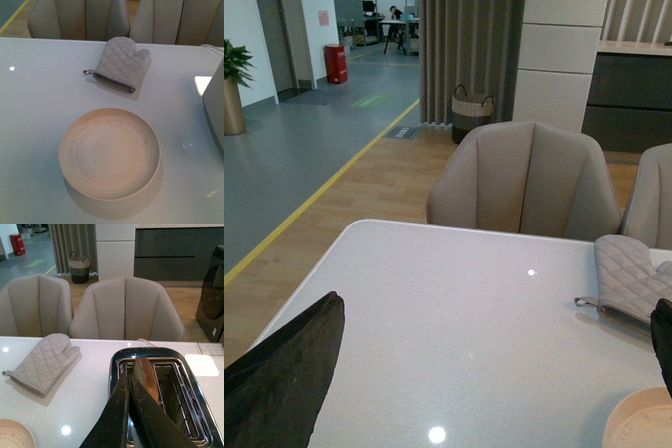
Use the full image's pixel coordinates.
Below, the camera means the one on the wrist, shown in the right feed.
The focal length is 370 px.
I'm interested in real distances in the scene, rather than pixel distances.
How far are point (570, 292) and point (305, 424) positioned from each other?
60.2cm

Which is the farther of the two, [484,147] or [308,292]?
[484,147]

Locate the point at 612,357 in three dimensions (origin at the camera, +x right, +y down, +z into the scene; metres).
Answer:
(0.230, 0.187, 0.506)

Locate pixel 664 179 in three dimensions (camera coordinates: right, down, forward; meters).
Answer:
(0.484, -0.099, 0.810)

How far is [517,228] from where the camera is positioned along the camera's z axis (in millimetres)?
918

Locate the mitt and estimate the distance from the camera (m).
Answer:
(630, 280), 0.620 m

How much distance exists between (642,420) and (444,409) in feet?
0.751

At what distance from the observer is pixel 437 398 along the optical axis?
45.7cm

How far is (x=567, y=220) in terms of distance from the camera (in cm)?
85.9

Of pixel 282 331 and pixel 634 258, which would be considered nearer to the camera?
pixel 282 331

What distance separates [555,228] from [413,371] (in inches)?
20.65

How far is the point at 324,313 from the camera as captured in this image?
0.089 meters

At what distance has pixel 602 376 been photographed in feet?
1.577

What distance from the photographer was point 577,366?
49.7 centimetres

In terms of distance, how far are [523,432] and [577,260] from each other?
384mm

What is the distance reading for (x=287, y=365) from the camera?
2.89 inches

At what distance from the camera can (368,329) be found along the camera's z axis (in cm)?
56.2

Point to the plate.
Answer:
(634, 424)

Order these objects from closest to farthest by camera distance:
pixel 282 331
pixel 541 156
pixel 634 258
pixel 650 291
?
pixel 282 331
pixel 650 291
pixel 634 258
pixel 541 156
